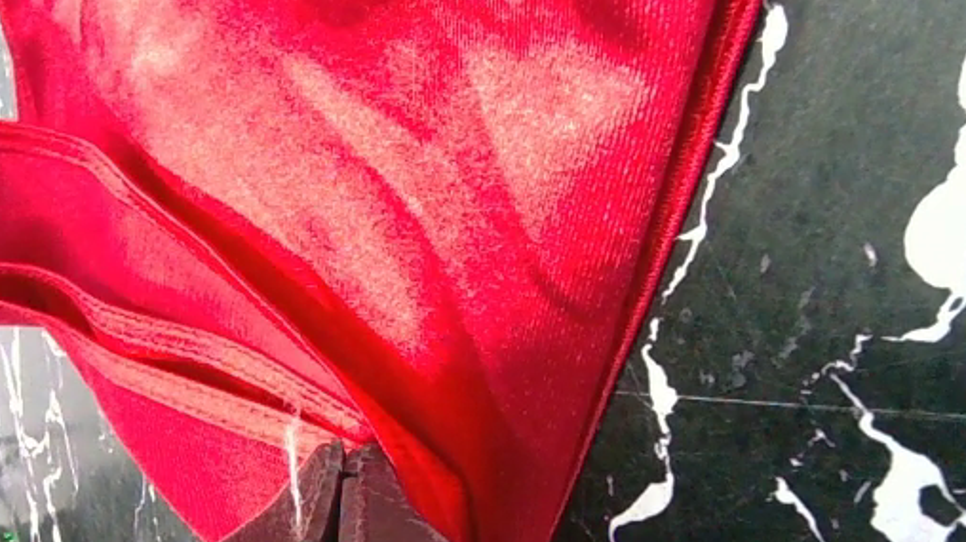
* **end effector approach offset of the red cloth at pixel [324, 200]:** 38 millimetres
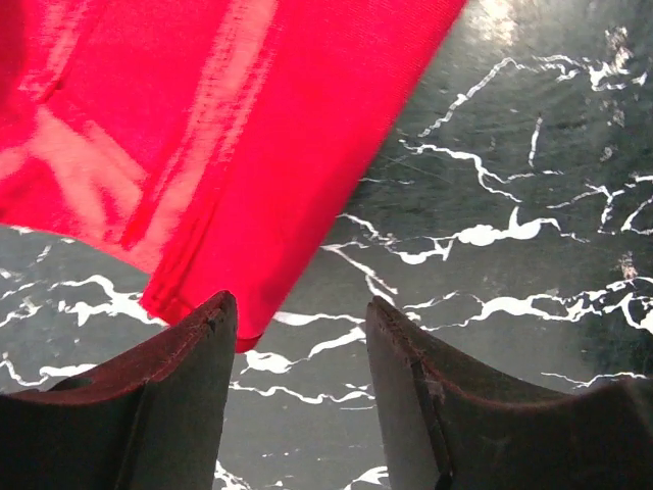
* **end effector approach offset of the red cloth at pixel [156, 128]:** 60 millimetres
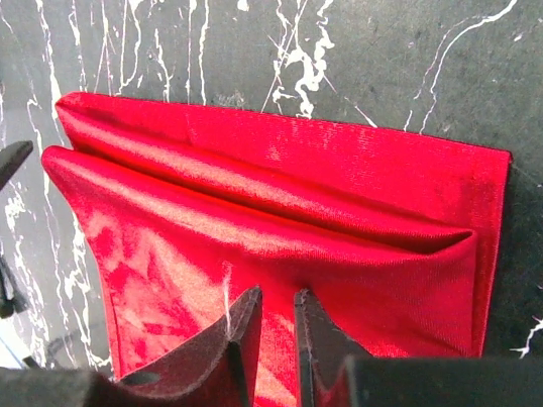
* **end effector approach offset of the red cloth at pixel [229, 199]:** 44 millimetres
